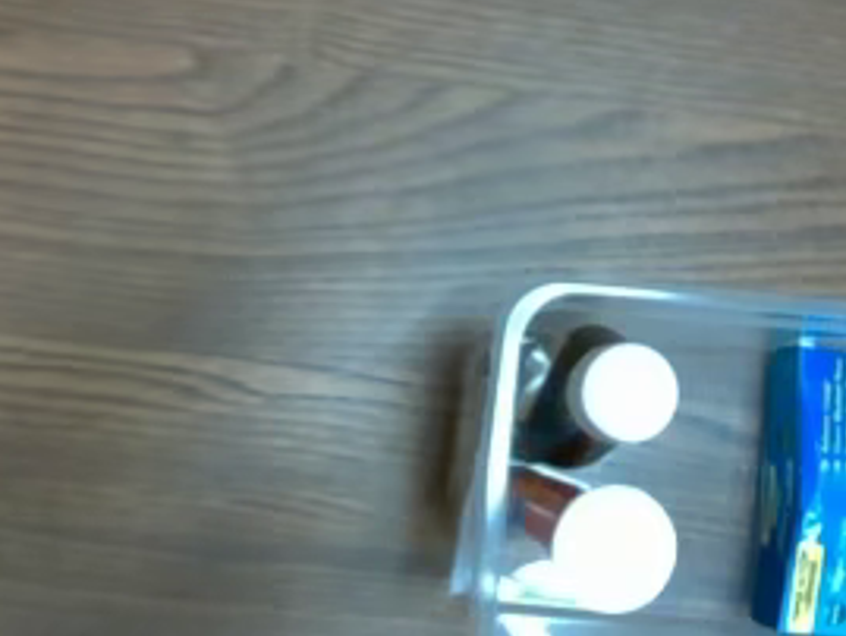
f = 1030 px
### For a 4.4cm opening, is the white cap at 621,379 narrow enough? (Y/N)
Y

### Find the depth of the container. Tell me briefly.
Looks like 42.2cm.

